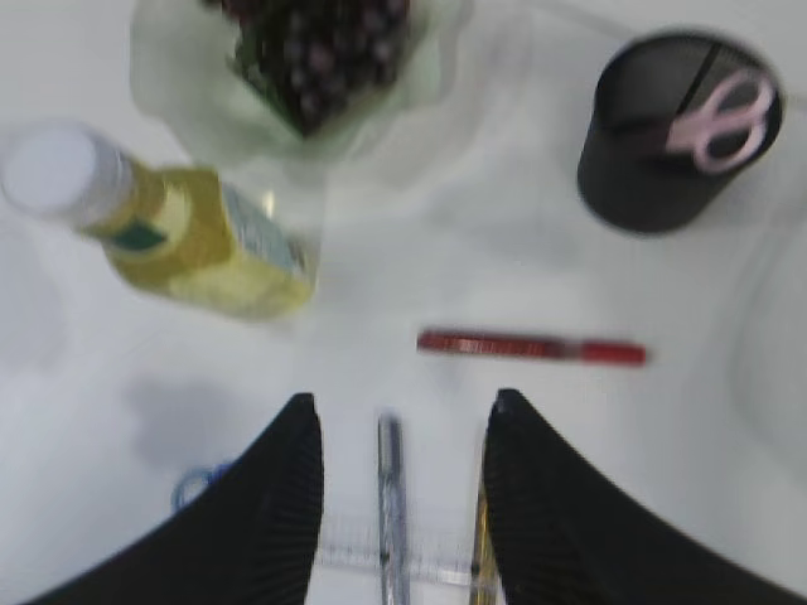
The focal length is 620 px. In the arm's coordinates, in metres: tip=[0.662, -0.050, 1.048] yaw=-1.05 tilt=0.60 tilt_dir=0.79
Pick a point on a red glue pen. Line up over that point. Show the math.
Red glue pen: at (530, 347)
Going straight down, the gripper lands at: (467, 381)
Gap right in the picture: about 0.038 m
Gap up in the picture: about 0.020 m
Picture right, in the arm's axes = (cos(yaw), sin(yaw)) = (cos(-1.05), sin(-1.05)) = (0.498, -0.867)
Picture up, in the arm's axes = (-sin(yaw), cos(yaw)) = (0.867, 0.498)
Move = gap right * picture right + gap up * picture up = 0.038 * (0.498, -0.867) + 0.020 * (0.867, 0.498) = (0.036, -0.023) m
New position = tip + move = (0.662, -0.050) + (0.036, -0.023) = (0.698, -0.073) m
Length of the move = sqrt(0.036^2 + (-0.023)^2) = 0.043 m
Lined up already (within 0.02 m)? 0.043 >= 0.02, so no
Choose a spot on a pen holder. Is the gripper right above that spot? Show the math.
Pen holder: at (671, 135)
Going straight down, the gripper lands at: (467, 381)
Gap right in the picture: about 0.112 m
Gap up in the picture: about 0.128 m
Picture right, in the arm's axes = (cos(yaw), sin(yaw)) = (cos(-1.05), sin(-1.05)) = (0.498, -0.867)
Picture up, in the arm's axes = (-sin(yaw), cos(yaw)) = (0.867, 0.498)
Move = gap right * picture right + gap up * picture up = 0.112 * (0.498, -0.867) + 0.128 * (0.867, 0.498) = (0.167, -0.033) m
New position = tip + move = (0.662, -0.050) + (0.167, -0.033) = (0.829, -0.083) m
Length of the move = sqrt(0.167^2 + (-0.033)^2) = 0.170 m
Lined up (within 0.02 m)? 0.170 >= 0.02, so no
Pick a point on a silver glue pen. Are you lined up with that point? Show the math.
Silver glue pen: at (390, 504)
Going straight down, the gripper lands at: (467, 381)
Gap right in the picture: about -0.044 m
Gap up in the picture: about -0.068 m
Picture right, in the arm's axes = (cos(yaw), sin(yaw)) = (cos(-1.05), sin(-1.05)) = (0.498, -0.867)
Picture up, in the arm's axes = (-sin(yaw), cos(yaw)) = (0.867, 0.498)
Move = gap right * picture right + gap up * picture up = -0.044 * (0.498, -0.867) + (-0.068) * (0.867, 0.498) = (-0.081, 0.004) m
New position = tip + move = (0.662, -0.050) + (-0.081, 0.004) = (0.581, -0.046) m
Length of the move = sqrt((-0.081)^2 + 0.004^2) = 0.081 m
Lined up (within 0.02 m)? 0.081 >= 0.02, so no
